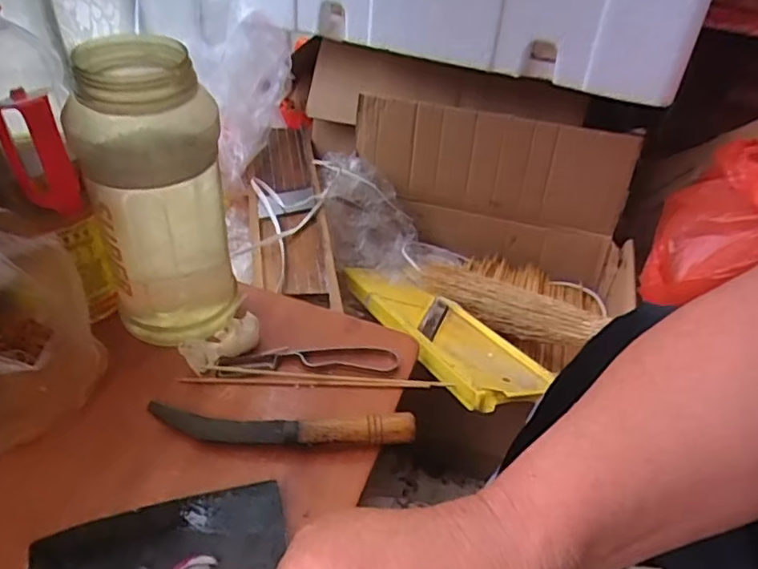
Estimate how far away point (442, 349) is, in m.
0.669
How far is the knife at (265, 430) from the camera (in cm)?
48.6
